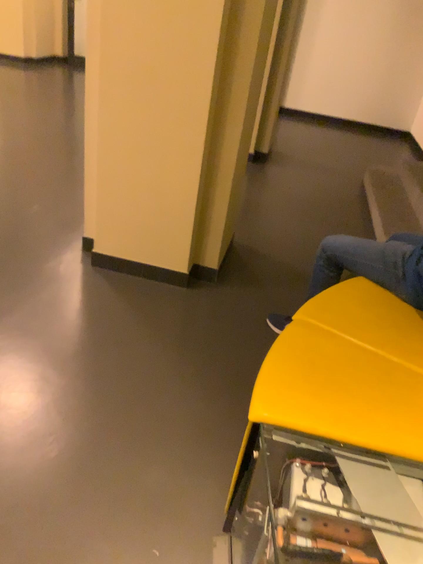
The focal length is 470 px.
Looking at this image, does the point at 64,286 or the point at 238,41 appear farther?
the point at 64,286

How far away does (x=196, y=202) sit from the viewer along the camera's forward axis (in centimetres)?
236

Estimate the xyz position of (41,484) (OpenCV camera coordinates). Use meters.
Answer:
(-0.53, 0.65, 1.47)

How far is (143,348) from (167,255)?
60 cm

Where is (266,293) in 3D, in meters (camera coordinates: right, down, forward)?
(0.31, 0.10, 2.66)

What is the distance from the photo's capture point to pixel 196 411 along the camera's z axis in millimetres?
1828

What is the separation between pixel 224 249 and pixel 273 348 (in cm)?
131

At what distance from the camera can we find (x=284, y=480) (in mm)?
1204

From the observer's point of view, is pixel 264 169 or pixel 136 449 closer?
pixel 136 449

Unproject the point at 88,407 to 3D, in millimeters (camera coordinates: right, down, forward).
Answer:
(-456, 490, 1759)

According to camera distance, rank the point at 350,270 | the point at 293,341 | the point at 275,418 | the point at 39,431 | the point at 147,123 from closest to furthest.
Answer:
the point at 275,418
the point at 293,341
the point at 39,431
the point at 350,270
the point at 147,123

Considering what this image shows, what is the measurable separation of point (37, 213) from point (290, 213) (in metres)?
1.89

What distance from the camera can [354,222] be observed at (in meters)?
3.70

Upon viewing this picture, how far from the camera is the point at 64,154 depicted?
412 centimetres

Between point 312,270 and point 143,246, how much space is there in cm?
93

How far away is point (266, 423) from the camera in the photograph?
119 centimetres

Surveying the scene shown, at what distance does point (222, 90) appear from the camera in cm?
216

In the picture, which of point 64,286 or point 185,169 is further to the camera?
point 64,286

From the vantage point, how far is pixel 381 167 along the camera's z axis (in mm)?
4879

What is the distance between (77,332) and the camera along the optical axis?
83.3 inches

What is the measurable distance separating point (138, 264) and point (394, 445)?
67.8 inches

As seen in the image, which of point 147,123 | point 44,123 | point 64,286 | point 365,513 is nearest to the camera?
point 365,513

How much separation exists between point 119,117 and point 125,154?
17 centimetres
